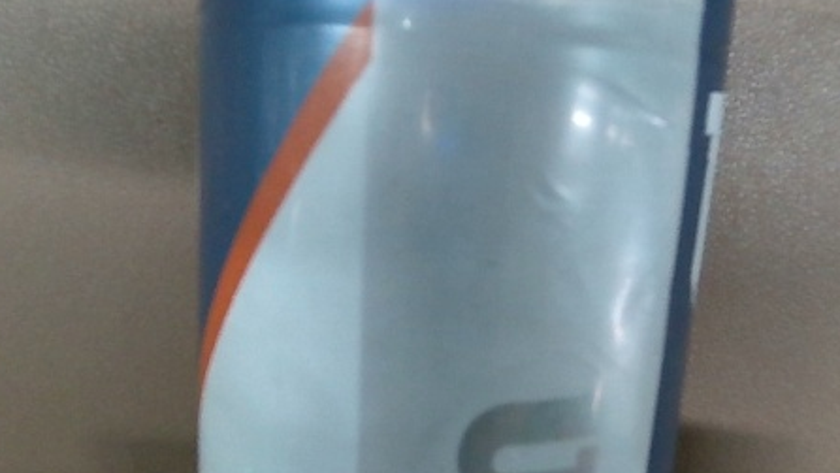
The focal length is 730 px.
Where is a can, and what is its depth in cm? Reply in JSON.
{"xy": [464, 53], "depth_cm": 8.5}
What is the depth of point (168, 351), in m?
0.16
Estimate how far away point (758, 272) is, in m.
0.15
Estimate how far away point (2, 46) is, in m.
0.14
